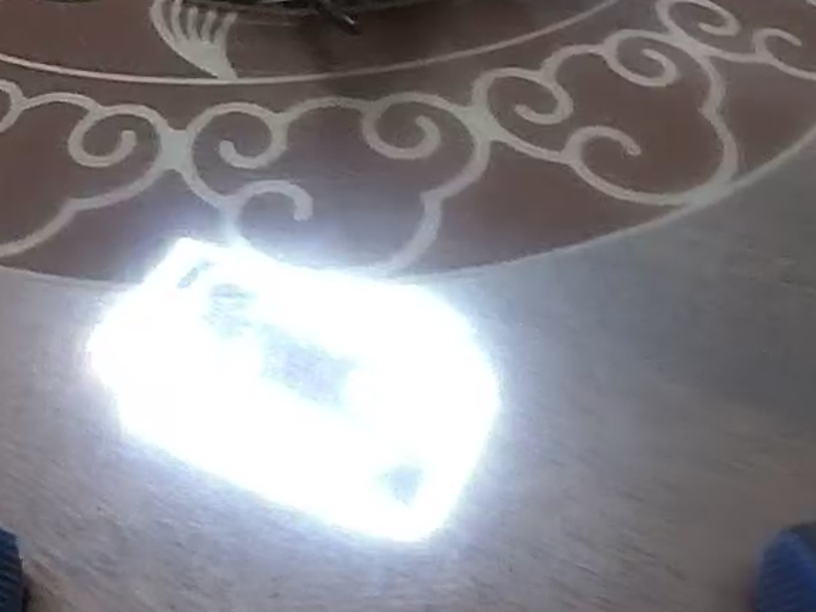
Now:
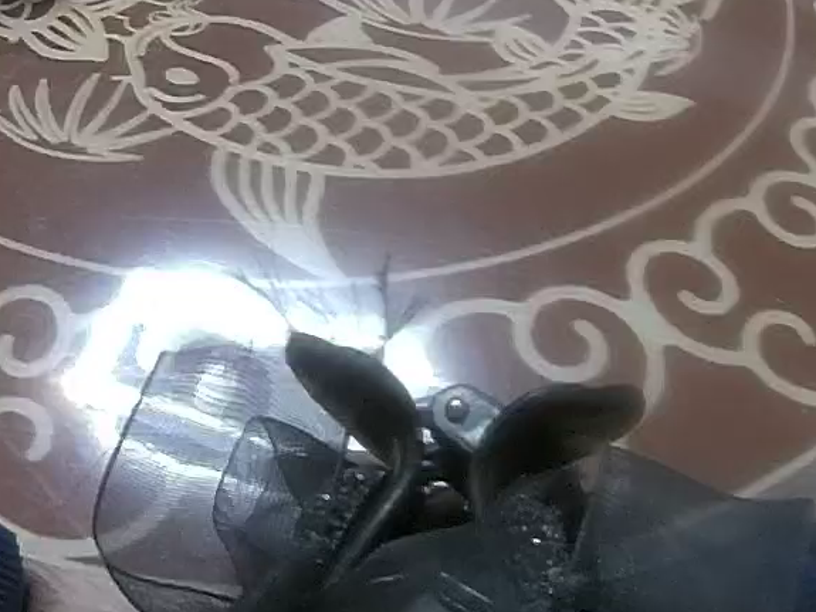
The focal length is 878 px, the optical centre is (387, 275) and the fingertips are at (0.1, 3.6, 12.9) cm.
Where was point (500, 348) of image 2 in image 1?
[348, 132]
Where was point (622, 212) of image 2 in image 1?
[481, 46]
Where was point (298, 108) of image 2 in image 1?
out of view
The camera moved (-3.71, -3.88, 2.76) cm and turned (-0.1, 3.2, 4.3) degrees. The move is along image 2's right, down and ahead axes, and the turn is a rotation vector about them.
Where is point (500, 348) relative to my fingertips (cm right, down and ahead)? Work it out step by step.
Same point in image 1: (348, 132)
Lens distortion: small
Corrected for the turn = (348, 132) rotated by (0.1, -3.2, -4.3) degrees = (288, 135)
Parallax in y = 135 - 348 = -213 px
Pixels from centre = 135 - 275 = -140 px
Depth = (focal length × move down - pixels from centre × move ahead) / parallax = (878 × (-3.88) - (-140) × 2.76) / (-213) = (-3406.64 - (-386.4)) / (-213) = -3020.24 / (-213) = 14.2 cm
Right of the camera = (x - centre x) × depth / focal length = (500 - 387) × 14.2 / 878 = 1.8 cm
Down from the camera = (y - centre y) × depth / focal length = (348 - 275) × 14.2 / 878 = 1.2 cm
From the fingertips = (right, down, depth) - fingertips = (1.8, 1.2, 14.2) - (0.1, 3.6, 12.9) = (1.7, -2.4, 1.3) cm
If I closed now, would that point be between the fingertips? no
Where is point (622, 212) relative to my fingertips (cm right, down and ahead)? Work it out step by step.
Same point in image 1: (481, 46)
Lens distortion: small
Corrected for the turn = (481, 46) rotated by (0.1, -3.2, -4.3) degrees = (414, 41)
Parallax in x = 414 - 622 = -208 px
Pixels from centre = 414 - 387 = 27 px
Depth = (focal length × move right - pixels from centre × move ahead) / parallax = (878 × (-3.71) - 27 × 2.76) / (-208) = (-3257.38 - 74.52) / (-208) = -3331.9 / (-208) = 16.0 cm
Right of the camera = (x - centre x) × depth / focal length = (622 - 387) × 16.0 / 878 = 4.3 cm
Down from the camera = (y - centre y) × depth / focal length = (212 - 275) × 16.0 / 878 = -1.1 cm
From the fingertips = (right, down, depth) - fingertips = (4.3, -1.1, 16.0) - (0.1, 3.6, 12.9) = (4.2, -4.7, 3.1) cm
If I closed now, would that point be between the fingertips? no
